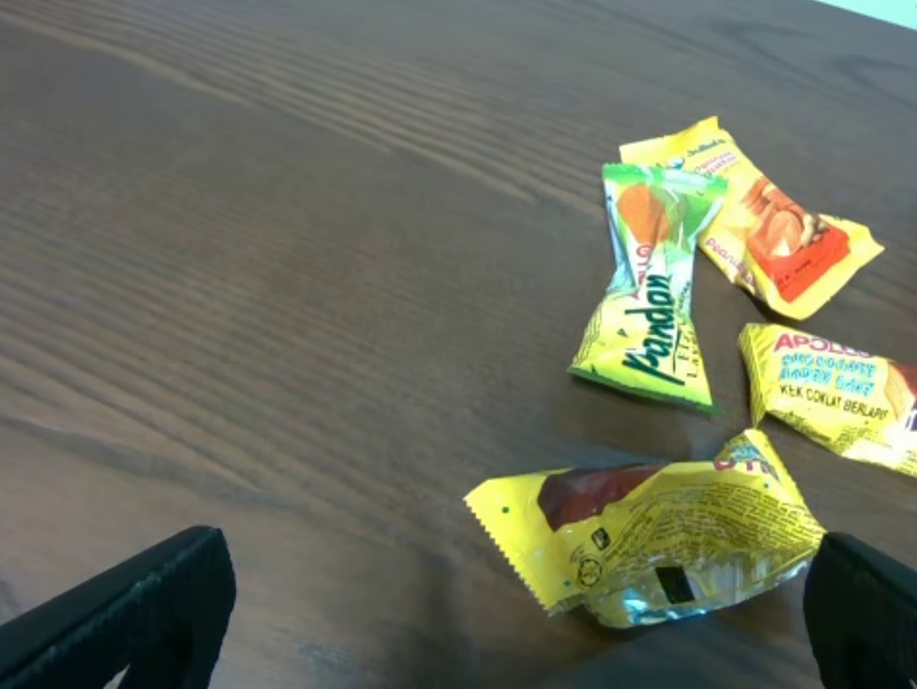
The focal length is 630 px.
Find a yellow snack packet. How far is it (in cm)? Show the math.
Position in the image: (650, 542)
Edge pixels: (511, 562), (806, 506)
Size in the image = sqrt((806 - 511)**2 + (562 - 506)**2) = 300 px
Actual size ~ 9.2 cm
Depth = focal length * actual size / size in the image = 630 * 9.2 / 300 = 19.3 cm
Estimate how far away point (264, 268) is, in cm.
26.6
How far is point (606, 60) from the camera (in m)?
0.406
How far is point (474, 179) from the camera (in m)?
0.317
